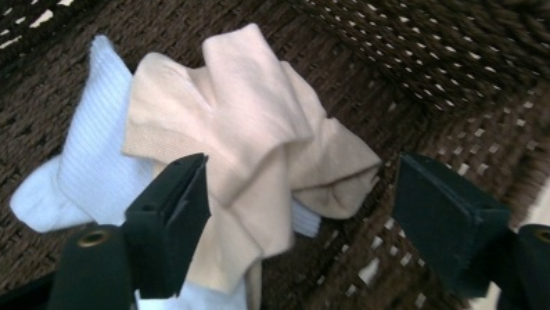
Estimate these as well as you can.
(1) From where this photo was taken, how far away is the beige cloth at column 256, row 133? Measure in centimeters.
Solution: 15.1 cm
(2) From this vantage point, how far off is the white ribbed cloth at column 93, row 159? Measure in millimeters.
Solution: 163 mm
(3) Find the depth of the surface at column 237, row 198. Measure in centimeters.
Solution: 15.6 cm
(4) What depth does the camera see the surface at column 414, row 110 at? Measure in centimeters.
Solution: 22.7 cm
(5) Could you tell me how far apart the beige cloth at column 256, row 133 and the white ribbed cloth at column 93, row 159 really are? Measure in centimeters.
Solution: 9.2 cm
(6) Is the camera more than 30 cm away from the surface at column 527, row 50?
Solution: Nope
